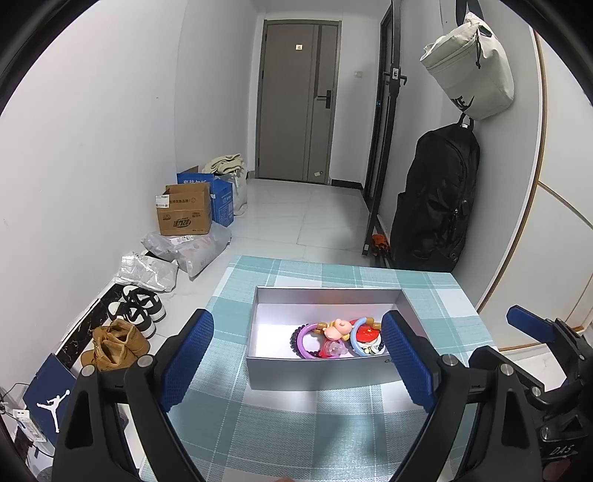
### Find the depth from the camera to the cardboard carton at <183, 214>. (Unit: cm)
100.3cm

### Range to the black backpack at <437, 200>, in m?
0.471m

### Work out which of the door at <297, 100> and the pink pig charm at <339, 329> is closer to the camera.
The pink pig charm

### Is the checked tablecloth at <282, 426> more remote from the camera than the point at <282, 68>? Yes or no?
No

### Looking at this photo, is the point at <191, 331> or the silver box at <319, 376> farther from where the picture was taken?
The silver box at <319, 376>

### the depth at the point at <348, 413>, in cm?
18.3cm

